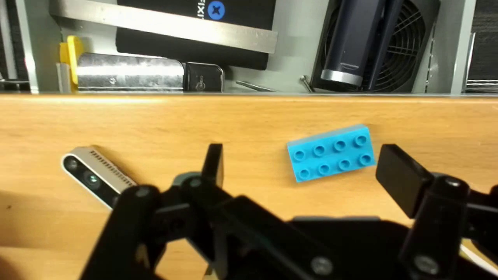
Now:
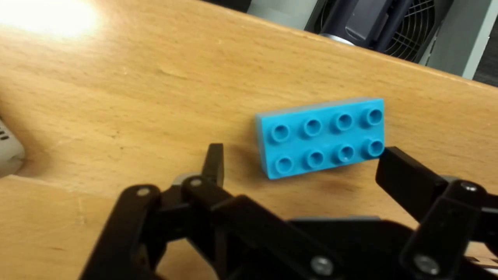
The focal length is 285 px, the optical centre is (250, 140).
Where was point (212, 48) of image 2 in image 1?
[241, 122]
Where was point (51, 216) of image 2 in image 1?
hidden
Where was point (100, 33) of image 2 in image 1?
[180, 129]
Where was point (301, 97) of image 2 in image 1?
[303, 137]
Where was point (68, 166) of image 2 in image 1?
hidden
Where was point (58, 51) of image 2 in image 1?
[161, 143]
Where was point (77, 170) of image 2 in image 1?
hidden
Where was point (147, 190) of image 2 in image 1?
on the gripper
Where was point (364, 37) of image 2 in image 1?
[357, 66]
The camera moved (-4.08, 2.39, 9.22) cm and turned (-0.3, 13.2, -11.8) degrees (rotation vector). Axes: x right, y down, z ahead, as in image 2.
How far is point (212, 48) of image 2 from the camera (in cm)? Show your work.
Match in image 1: (241, 122)
Lens distortion: small
Corrected for the turn = (241, 122) rotated by (0.3, -13.2, 11.8) degrees = (178, 111)
Disparity in y = 111 − 48 = 63 px
Pixels from centre = 111 − 140 = -29 px
Depth = (focal length × move down − pixels from centre × move ahead) / disparity = (285 × 2.39 − (-29) × 9.22) / 63 = (681.15 − (-267.38)) / 63 = 948.53 / 63 = 15.1 cm
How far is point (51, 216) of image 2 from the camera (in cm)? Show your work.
Match in image 1: hidden, so can't triangulate
Estimated depth ≈ 16.4 cm
